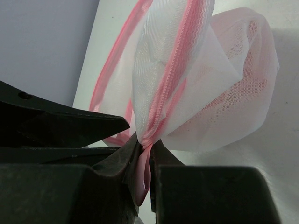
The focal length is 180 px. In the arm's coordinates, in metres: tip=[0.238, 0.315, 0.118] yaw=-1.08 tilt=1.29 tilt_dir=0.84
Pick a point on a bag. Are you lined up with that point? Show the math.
Bag: pixel (168, 79)
Spot straight below the gripper: (186, 140)
Offset right in the image: about 0.052 m (measured in the arm's xy plane; from this camera angle, the point appears left of the landing spot)
Offset up in the image: about 0.025 m
Image right, in the arm's axes = (cos(yaw), sin(yaw)) = (cos(-1.08), sin(-1.08)) = (0.471, -0.882)
Image up, in the arm's axes = (-sin(yaw), cos(yaw)) = (0.882, 0.471)
Move = offset right * image right + offset up * image up = 0.052 * (0.471, -0.882) + 0.025 * (0.882, 0.471) = (0.047, -0.034) m
New position = tip + move = (0.238, 0.315) + (0.047, -0.034) = (0.285, 0.281) m
Distance to move = sqrt(0.047^2 + (-0.034)^2) = 0.058 m
Lined up (within 0.02 m)? 0.058 >= 0.02, so no
